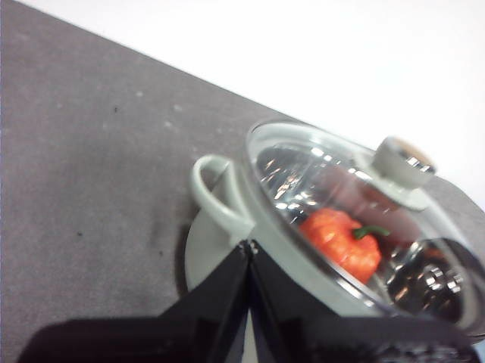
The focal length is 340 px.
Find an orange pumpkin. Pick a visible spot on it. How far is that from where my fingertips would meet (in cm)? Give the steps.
Where the fingertips would meet: pixel (247, 251), depth: about 13.3 cm
Orange pumpkin: pixel (342, 242), depth: about 30.1 cm
Forward = object depth - fingertip depth = 30.1 - 13.3 = 16.8 cm
Right of the fingertips: about 8.3 cm
Down from the fingertips: about 2.6 cm
Distance = sqrt(forward^2 + right^2 + down^2) = sqrt(16.8^2 + 8.3^2 + 2.6^2) = 18.9 cm
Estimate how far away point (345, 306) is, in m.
0.199
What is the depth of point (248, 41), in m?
0.742
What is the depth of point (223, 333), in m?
0.080
